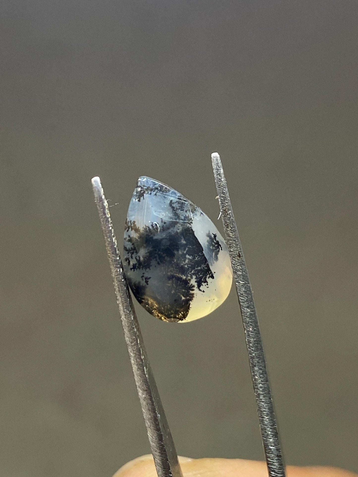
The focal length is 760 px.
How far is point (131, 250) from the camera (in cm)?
7.6
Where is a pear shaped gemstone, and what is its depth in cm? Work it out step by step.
Pixel: (174, 254)
Endpoints: (142, 177), (199, 317)
Apparent size = √((199 - 142)² + (317 - 177)²) = 151 px
True size ≈ 1.5 cm
Distance from the camera = focal length · true size / apparent size = 760 · 1.5 / 151 = 7.5 cm
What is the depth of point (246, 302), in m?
0.075
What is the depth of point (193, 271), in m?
0.075
